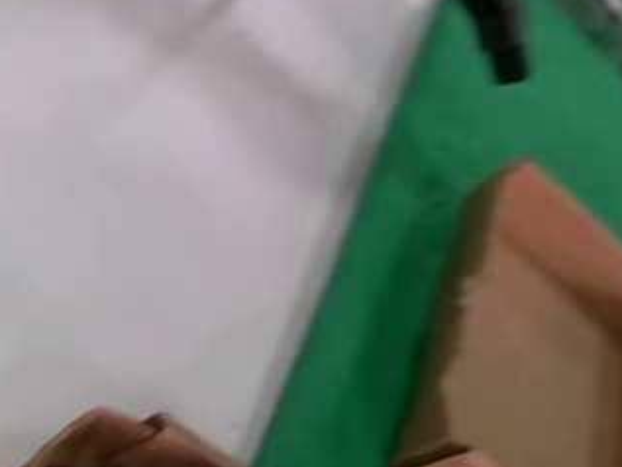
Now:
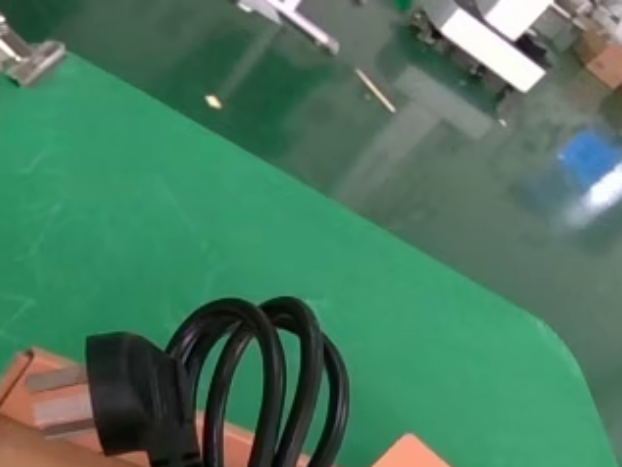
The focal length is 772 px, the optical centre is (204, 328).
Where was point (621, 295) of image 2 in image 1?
out of view
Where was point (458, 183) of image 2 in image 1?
out of view
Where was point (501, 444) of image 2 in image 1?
out of view
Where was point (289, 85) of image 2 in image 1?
hidden
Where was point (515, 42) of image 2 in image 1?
out of view
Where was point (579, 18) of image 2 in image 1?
out of view
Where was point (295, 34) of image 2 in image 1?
out of view
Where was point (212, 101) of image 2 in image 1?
hidden
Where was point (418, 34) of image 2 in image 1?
out of view
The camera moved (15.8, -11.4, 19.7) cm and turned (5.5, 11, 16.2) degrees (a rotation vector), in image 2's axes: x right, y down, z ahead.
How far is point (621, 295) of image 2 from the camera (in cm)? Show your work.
Match in image 1: out of view, so can't triangulate
Depth by eye ≈ 348.7 cm
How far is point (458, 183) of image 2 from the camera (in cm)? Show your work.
Match in image 1: out of view, so can't triangulate
Depth by eye ≈ 340.6 cm
